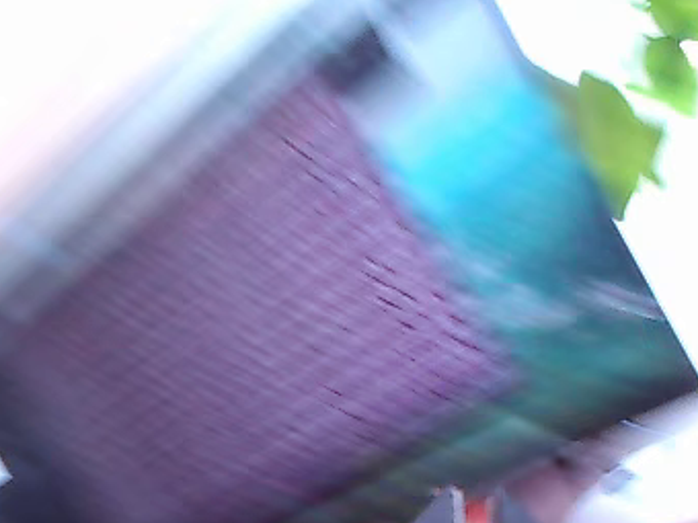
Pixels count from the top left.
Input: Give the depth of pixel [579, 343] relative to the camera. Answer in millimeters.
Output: 475 mm.
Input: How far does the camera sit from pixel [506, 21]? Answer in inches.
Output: 19.3 in.
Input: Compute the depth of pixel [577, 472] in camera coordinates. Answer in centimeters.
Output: 49.1 cm.
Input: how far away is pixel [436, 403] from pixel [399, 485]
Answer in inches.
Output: 2.5 in.
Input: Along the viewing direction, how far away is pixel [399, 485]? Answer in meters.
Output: 0.560 m.
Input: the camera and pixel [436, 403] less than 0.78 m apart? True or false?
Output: True.
